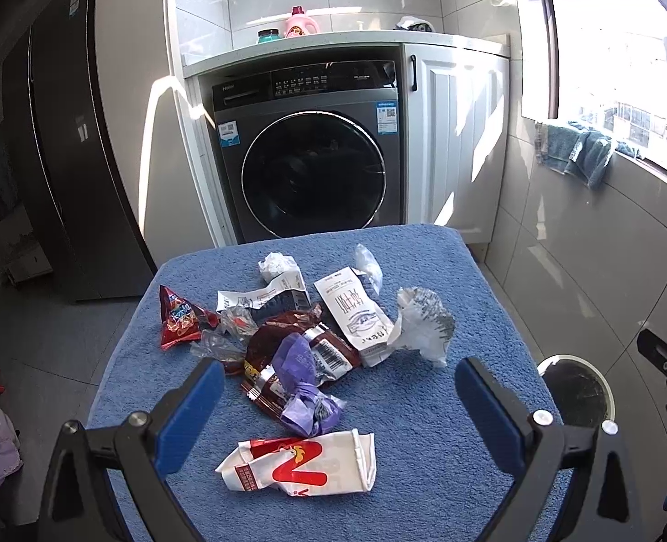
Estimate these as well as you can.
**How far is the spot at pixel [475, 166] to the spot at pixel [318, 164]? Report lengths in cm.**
58 cm.

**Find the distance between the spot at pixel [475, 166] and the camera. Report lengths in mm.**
899 mm.

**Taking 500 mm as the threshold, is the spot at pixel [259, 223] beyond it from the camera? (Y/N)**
Y.

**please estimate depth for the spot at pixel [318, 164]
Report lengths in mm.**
856 mm.

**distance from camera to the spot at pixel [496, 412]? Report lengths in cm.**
7 cm.

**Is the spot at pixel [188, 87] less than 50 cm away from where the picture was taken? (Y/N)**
N.

